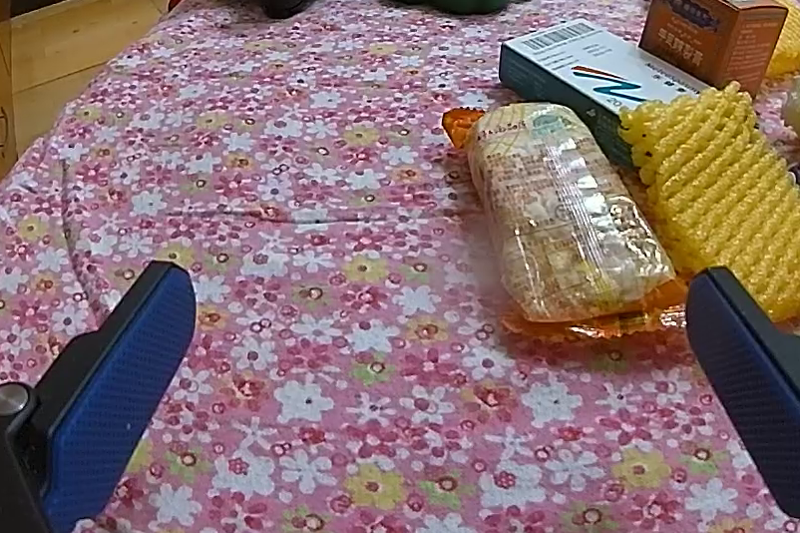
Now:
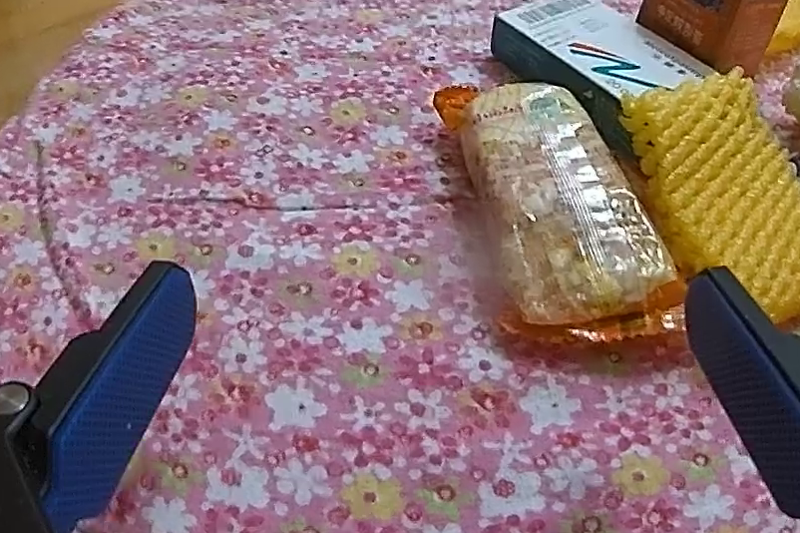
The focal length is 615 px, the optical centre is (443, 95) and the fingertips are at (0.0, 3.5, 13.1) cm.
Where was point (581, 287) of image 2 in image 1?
[580, 287]
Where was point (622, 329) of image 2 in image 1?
[622, 327]
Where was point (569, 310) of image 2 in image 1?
[568, 309]
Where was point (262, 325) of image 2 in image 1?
[274, 326]
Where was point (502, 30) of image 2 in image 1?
[508, 57]
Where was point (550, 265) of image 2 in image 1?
[550, 266]
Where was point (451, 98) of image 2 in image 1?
[459, 118]
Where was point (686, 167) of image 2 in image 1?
[683, 174]
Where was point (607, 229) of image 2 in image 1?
[606, 232]
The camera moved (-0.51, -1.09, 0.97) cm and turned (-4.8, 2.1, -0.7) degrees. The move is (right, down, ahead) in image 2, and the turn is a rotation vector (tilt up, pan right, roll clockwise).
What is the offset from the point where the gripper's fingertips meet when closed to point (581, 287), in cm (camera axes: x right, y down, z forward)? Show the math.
Same point in image 1: (580, 287)
Lens distortion: small
Corrected for the turn = (580, 287) rotated by (4.8, -2.1, 0.7) degrees = (552, 232)
Shift in y = 232 - 287 = -55 px
Pixels from centre = 232 - 95 = 137 px
Depth = (focal length · move down - pixels from centre · move ahead) / shift = (615 · (-1.09) - 137 · 0.97) / (-55) = (-670.35 - 132.89) / (-55) = -803.24 / (-55) = 14.6 cm
Right of the camera ≈ 3.4 cm
Down from the camera ≈ 4.8 cm
Offset = (right, down, depth) - fingertips = (3.4, 4.8, 14.6) - (0.0, 3.5, 13.1) = (3.4, 1.3, 1.5) cm
Between the fingers? maybe
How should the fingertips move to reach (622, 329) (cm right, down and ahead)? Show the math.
Same point in image 1: (622, 327)
Lens distortion: significant, but it mostly cancels in the depth
Corrected for the turn = (622, 327) rotated by (4.8, -2.1, 0.7) degrees = (591, 270)
Shift in y = 270 - 329 = -59 px
Pixels from centre = 270 - 95 = 175 px
Depth = (focal length · move down - pixels from centre · move ahead) / shift = (615 · (-1.09) - 175 · 0.97) / (-59) = (-670.35 - 169.75) / (-59) = -840.1 / (-59) = 14.2 cm
Right of the camera ≈ 4.5 cm
Down from the camera ≈ 5.9 cm
Offset = (right, down, depth) - fingertips = (4.5, 5.9, 14.2) - (0.0, 3.5, 13.1) = (4.5, 2.4, 1.1) cm
Between the fingers? no
